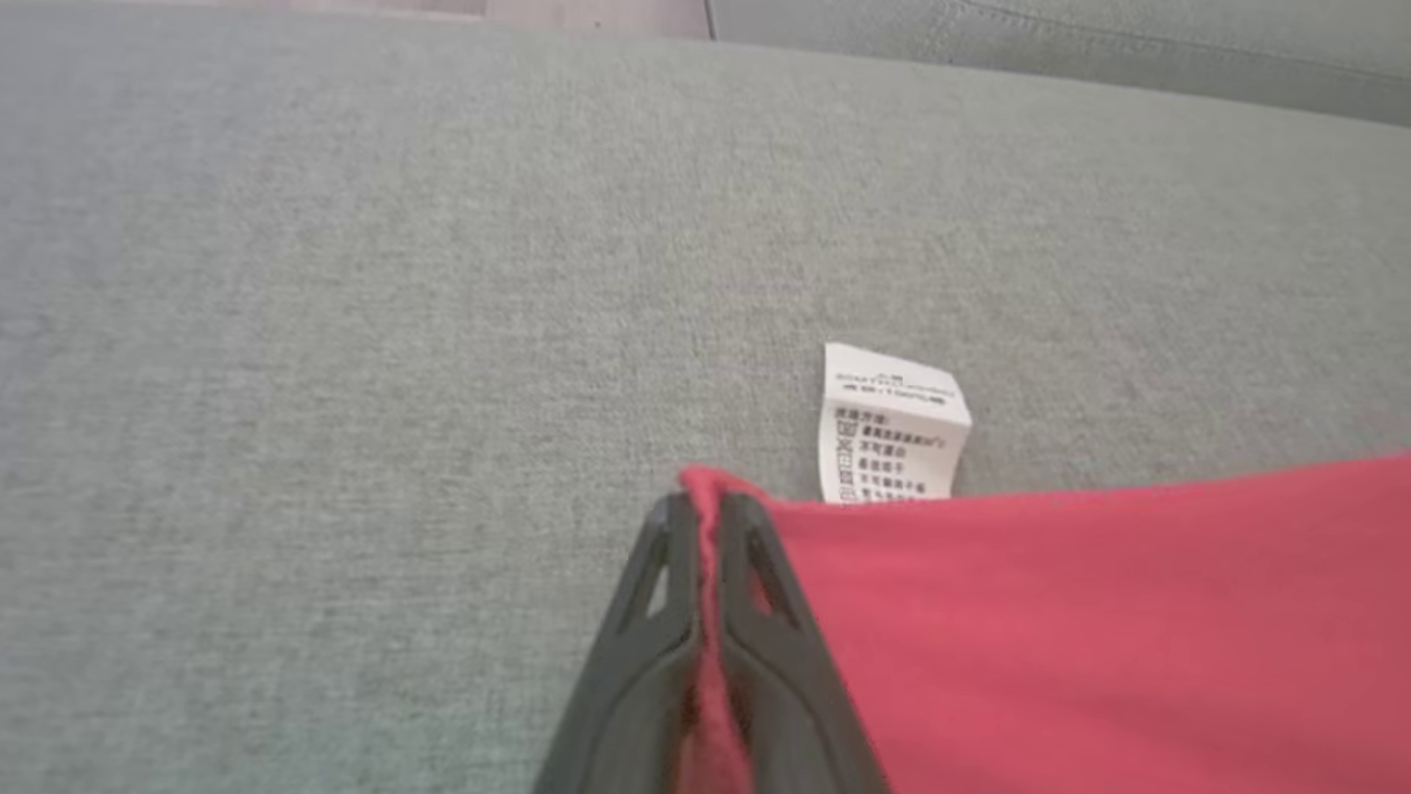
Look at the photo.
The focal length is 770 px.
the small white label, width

2.8 centimetres

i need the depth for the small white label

14.3 centimetres

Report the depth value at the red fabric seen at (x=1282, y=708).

12.2 centimetres

